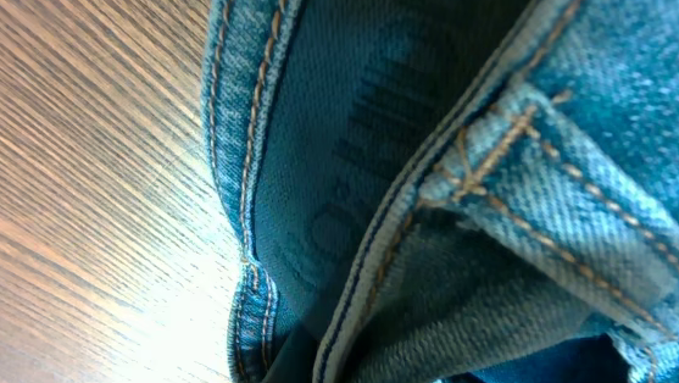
what depth is the spot at (53, 157) at
a: 20.2 cm
b: 11.9 cm
b
I'd like the distance from the camera to the spot at (224, 365).
a: 8.9 cm
b: 16.5 cm
b
Depth of the spot at (179, 368) from the viewer?
a: 11.2 cm
b: 26.5 cm
c: 17.2 cm
c
What's the depth of the spot at (152, 332) in this frame?
a: 16.0 cm
b: 7.5 cm
a
Measure the straight-line distance from the spot at (53, 157) to the spot at (152, 332).
a: 1.1 cm
b: 2.1 cm
c: 7.9 cm
d: 4.1 cm
c
Tell me the distance from the viewpoint to the spot at (116, 177).
a: 11.9 cm
b: 4.2 cm
c: 2.5 cm
d: 7.0 cm
a
Give me the range from the camera to the spot at (145, 165).
a: 11.5 cm
b: 7.1 cm
a
